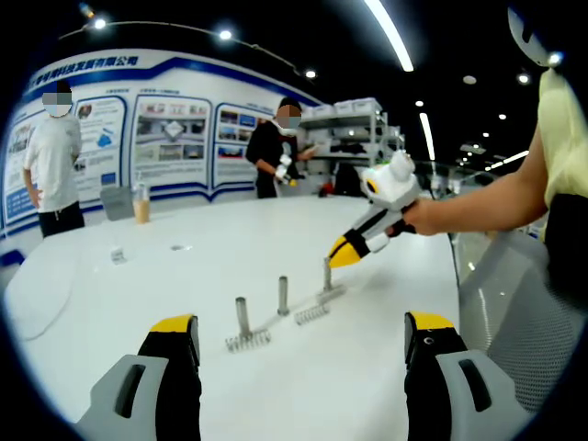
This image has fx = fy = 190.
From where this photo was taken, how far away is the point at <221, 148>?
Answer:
2.18 metres
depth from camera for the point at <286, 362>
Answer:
0.17 metres
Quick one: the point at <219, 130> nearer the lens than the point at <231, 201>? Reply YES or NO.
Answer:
YES
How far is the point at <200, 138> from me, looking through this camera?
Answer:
1.93 metres
